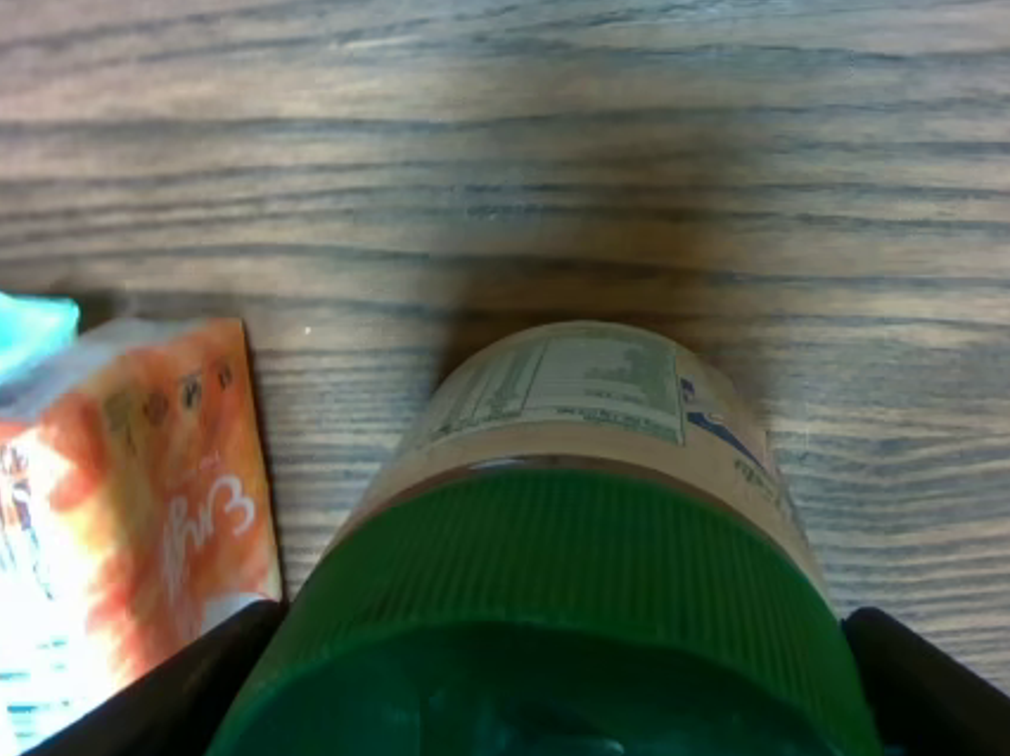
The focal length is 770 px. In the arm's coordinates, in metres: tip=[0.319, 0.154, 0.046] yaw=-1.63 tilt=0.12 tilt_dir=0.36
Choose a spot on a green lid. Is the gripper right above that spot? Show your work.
Green lid: at (563, 551)
Going straight down, the gripper lands at: (588, 458)
Error right in the image ≈ 0.000 m
Error up in the image ≈ 0.024 m (measured parallel to the ground, though from here the point appears below the landing spot)
Image right, in the arm's axes = (cos(yaw), sin(yaw)) = (cos(-1.63), sin(-1.63)) = (-0.059, -0.998)
Image up, in the arm's axes = (-sin(yaw), cos(yaw)) = (0.998, -0.059)
Move = error right × image right + error up × image up = 0.000 × (-0.059, -0.998) + 0.024 × (0.998, -0.059) = (0.024, -0.001) m
Target = tip + move = (0.319, 0.154) + (0.024, -0.001) = (0.343, 0.153) m
Distance to move = √(0.024² + (-0.001)²) = 0.024 m
Lined up (within 0.02 m)? 0.024 ≥ 0.02, so no
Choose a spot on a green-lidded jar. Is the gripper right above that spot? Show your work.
Green-lidded jar: at (563, 624)
Going straight down, the gripper lands at: (588, 458)
Error right in the image ≈ 0.001 m
Error up in the image ≈ 0.023 m (measured parallel to the ground, though from here the point appears below the landing spot)
Image right, in the arm's axes = (cos(yaw), sin(yaw)) = (cos(-1.63), sin(-1.63)) = (-0.059, -0.998)
Image up, in the arm's axes = (-sin(yaw), cos(yaw)) = (0.998, -0.059)
Move = error right × image right + error up × image up = 0.001 × (-0.059, -0.998) + 0.023 × (0.998, -0.059) = (0.023, -0.002) m
Target = tip + move = (0.319, 0.154) + (0.023, -0.002) = (0.342, 0.152) m
Distance to move = √(0.023² + (-0.002)²) = 0.023 m
Lined up (within 0.02 m)? 0.023 ≥ 0.02, so no
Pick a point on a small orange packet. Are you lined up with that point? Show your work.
Small orange packet: at (84, 484)
Going straight down, the gripper lands at: (588, 458)
Error right in the image ≈ -0.065 m
Error up in the image ≈ 0.016 m (measured parallel to the ground, though from here the point appears below the landing spot)
Image right, in the arm's axes = (cos(yaw), sin(yaw)) = (cos(-1.63), sin(-1.63)) = (-0.059, -0.998)
Image up, in the arm's axes = (-sin(yaw), cos(yaw)) = (0.998, -0.059)
Move = error right × image right + error up × image up = -0.065 × (-0.059, -0.998) + 0.016 × (0.998, -0.059) = (0.020, 0.064) m
Target = tip + move = (0.319, 0.154) + (0.020, 0.064) = (0.339, 0.218) m
Distance to move = √(0.020² + 0.064²) = 0.067 m
Lined up (within 0.02 m)? 0.067 ≥ 0.02, so no
